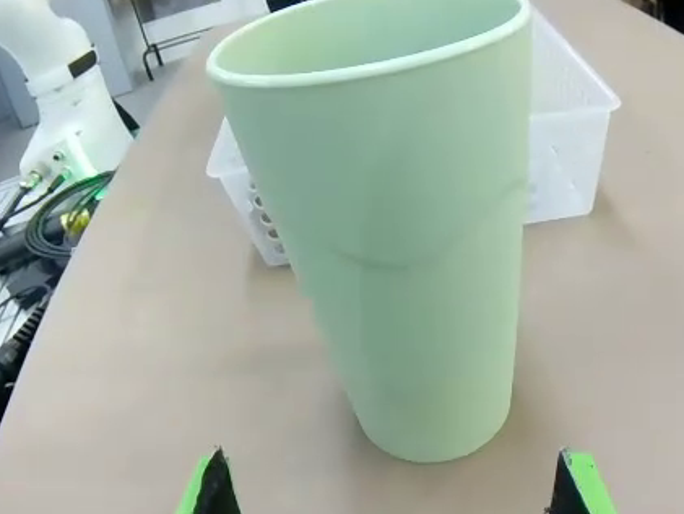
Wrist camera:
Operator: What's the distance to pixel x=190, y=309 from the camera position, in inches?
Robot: 12.9 in.
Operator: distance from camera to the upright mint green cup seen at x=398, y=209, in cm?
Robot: 13.9 cm.
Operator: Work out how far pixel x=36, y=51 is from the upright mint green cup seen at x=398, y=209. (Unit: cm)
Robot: 76.8 cm.
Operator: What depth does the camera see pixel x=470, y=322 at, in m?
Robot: 0.169 m.
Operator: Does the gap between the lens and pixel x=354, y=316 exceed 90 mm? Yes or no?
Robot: Yes.
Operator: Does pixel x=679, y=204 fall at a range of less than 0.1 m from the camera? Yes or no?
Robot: No.
